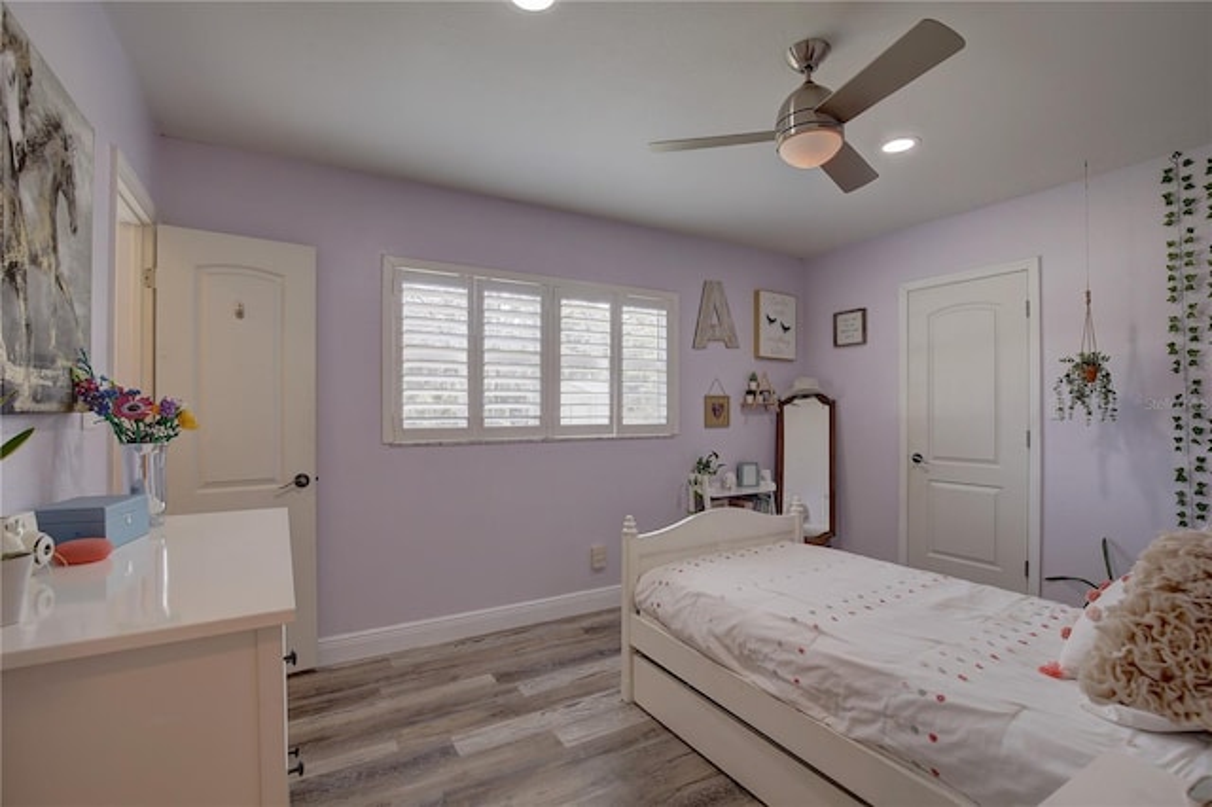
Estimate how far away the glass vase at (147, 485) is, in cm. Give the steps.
Opposite edges: (153, 443), (153, 525)
Physical size ≈ 23.5 cm
Apparent size = 525 − 443 = 82 px
Focal length ≈ 540 px
Depth = focal length × physical size / apparent size = 540 × 23.5 / 82 = 154.8 cm
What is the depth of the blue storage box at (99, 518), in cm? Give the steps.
Opposite edges: (37, 525), (151, 519)
Physical size ≈ 24.6 cm
Apparent size = √((151 − 37)² + (525 − 519)²) = 114 px
Depth = focal length × physical size / apparent size = 540 × 24.6 / 114 = 116.5 cm
